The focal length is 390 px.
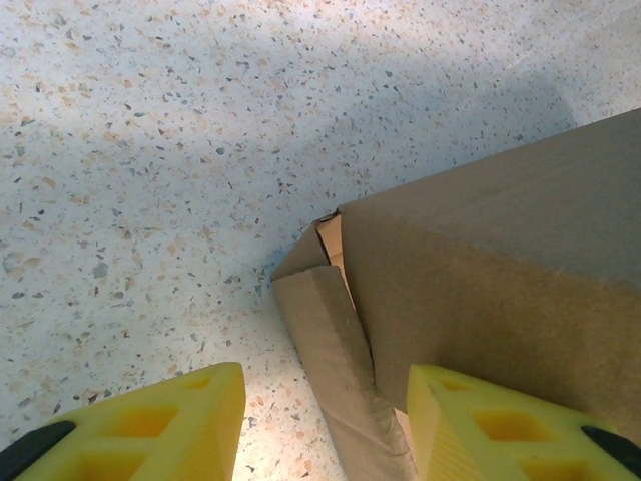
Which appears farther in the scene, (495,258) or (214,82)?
(214,82)

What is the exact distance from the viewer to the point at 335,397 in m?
0.135

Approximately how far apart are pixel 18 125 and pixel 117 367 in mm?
84

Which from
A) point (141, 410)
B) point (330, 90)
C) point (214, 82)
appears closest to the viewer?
point (141, 410)

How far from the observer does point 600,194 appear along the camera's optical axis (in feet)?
0.357

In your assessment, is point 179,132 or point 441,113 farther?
point 441,113

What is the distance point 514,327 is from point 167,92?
14.4 centimetres

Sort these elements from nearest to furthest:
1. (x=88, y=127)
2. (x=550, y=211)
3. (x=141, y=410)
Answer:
(x=141, y=410) → (x=550, y=211) → (x=88, y=127)

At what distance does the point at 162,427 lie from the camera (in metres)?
0.072

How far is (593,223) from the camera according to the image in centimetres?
9.1

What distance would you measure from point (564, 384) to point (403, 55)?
0.198 m

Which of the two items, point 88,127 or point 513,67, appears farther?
point 513,67

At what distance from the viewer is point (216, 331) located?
0.459 ft

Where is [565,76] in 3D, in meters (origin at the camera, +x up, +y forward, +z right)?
(0.131, 0.309, 0.197)

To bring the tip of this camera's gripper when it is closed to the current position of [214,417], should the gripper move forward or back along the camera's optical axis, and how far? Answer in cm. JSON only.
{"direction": "back", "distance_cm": 2.2}

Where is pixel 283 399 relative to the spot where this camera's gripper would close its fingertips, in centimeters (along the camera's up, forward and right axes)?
(-2.5, 5.3, -1.5)

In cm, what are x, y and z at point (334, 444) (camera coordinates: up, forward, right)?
(-7.9, 15.0, 0.5)

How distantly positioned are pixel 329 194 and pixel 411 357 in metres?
0.088

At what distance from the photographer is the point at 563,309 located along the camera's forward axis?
0.073m

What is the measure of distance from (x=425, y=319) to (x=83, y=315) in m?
0.104

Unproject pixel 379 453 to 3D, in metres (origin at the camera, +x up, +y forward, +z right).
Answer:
(-0.067, 0.122, 0.018)

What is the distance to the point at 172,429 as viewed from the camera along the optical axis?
0.062 metres

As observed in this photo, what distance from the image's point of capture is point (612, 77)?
13.84 inches

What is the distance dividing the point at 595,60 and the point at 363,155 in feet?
0.968

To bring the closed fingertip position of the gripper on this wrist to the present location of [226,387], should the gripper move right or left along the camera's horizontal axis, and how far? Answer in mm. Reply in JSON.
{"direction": "left", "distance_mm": 20}

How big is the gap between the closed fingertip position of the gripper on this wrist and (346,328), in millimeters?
28

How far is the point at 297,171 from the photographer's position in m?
0.171
